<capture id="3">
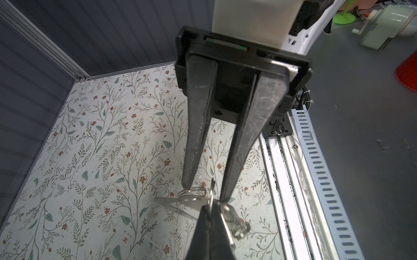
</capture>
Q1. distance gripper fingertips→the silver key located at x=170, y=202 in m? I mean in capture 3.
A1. 0.290 m

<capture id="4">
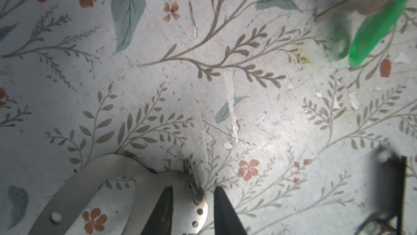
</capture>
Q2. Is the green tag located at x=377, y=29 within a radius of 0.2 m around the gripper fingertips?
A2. yes

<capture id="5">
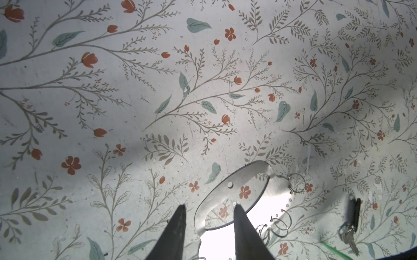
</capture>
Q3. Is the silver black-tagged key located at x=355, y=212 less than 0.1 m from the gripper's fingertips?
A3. no

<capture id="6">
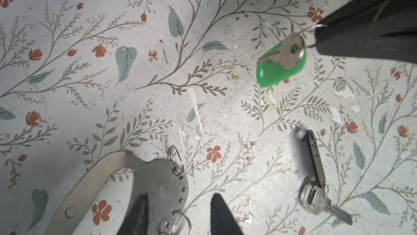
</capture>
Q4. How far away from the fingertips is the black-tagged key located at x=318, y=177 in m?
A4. 0.149 m

